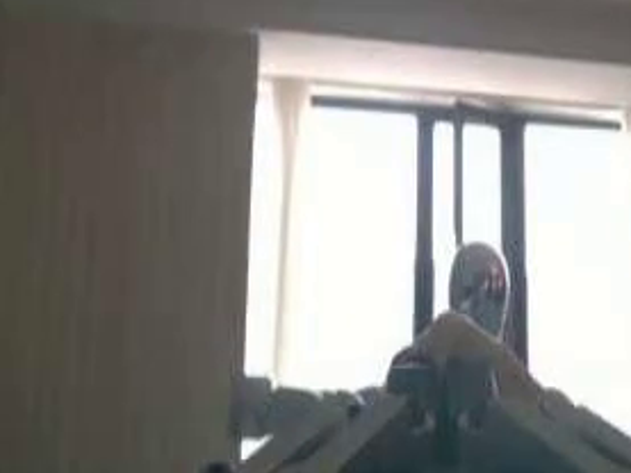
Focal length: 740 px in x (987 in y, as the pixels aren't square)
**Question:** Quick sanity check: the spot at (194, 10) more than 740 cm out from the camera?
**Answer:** no

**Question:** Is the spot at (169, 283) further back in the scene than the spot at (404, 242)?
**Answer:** no

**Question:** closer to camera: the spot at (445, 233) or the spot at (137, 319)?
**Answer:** spot at (137, 319)

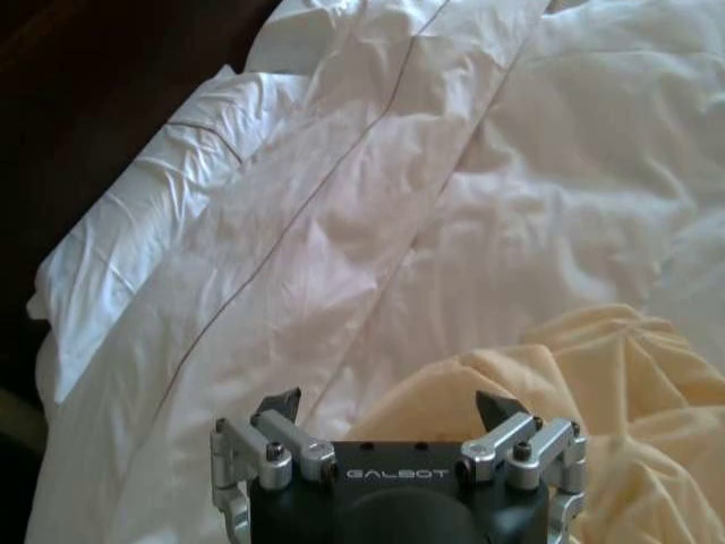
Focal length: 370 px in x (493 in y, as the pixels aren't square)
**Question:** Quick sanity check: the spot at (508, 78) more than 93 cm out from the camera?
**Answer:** no

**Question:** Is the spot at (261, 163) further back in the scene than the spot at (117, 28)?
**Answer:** no

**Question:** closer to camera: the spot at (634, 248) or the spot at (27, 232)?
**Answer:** spot at (634, 248)

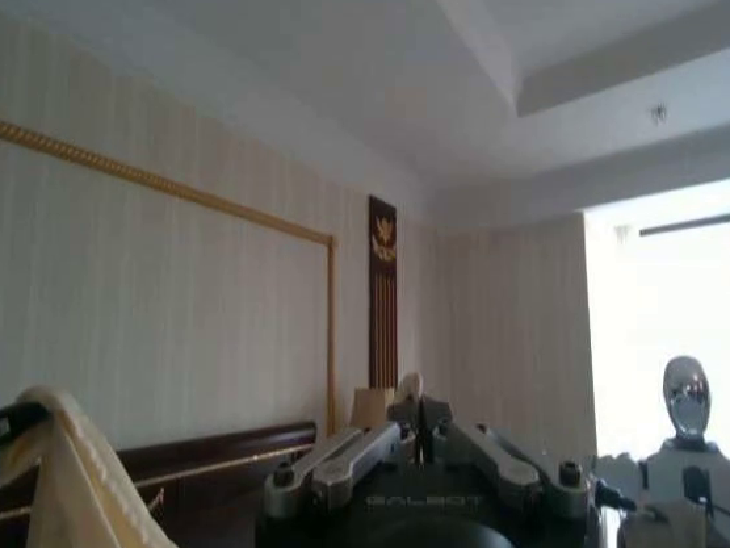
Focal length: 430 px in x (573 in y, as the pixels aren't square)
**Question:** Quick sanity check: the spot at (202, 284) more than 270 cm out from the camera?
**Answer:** no

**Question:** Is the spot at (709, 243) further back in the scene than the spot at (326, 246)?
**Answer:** yes

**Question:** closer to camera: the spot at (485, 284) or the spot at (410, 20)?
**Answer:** spot at (410, 20)

